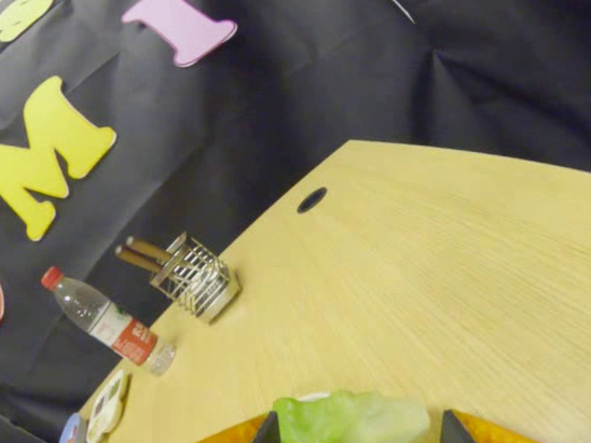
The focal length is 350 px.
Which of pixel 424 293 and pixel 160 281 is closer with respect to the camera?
pixel 424 293

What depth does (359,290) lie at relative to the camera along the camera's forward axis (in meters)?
0.27

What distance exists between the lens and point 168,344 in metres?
0.46

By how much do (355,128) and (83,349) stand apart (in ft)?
3.19

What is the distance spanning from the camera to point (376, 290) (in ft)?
0.83

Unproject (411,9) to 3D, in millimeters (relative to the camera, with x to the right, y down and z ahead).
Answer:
(237, -617, 664)

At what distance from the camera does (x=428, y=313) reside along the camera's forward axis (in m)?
0.20

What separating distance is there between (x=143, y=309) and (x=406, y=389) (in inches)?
31.32

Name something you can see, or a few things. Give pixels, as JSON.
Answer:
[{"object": "wire rack", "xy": [197, 279]}, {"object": "clear bottle", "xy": [105, 318]}]

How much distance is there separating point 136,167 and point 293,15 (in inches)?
21.23

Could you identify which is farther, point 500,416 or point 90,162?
point 90,162

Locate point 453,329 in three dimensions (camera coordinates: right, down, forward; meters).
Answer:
(0.090, 0.071, 0.177)

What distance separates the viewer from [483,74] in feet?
2.10

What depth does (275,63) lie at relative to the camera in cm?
73.1

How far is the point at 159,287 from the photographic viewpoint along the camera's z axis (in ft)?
1.38

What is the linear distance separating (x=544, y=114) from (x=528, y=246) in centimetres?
61.5

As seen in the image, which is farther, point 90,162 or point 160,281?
point 90,162

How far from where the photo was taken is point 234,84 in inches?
28.89
